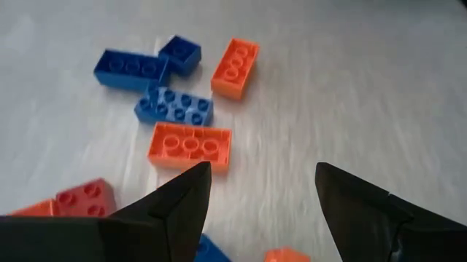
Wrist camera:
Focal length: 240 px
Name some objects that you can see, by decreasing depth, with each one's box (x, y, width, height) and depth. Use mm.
blue toy brick: [158, 36, 43, 40], 239 mm
orange toy brick: [211, 39, 48, 61], 227 mm
blue toy brick: [94, 49, 75, 43], 223 mm
blue toy brick: [134, 86, 79, 40], 208 mm
orange toy brick: [147, 122, 84, 50], 195 mm
red toy brick: [56, 178, 60, 39], 168 mm
orange toy brick: [8, 199, 51, 17], 158 mm

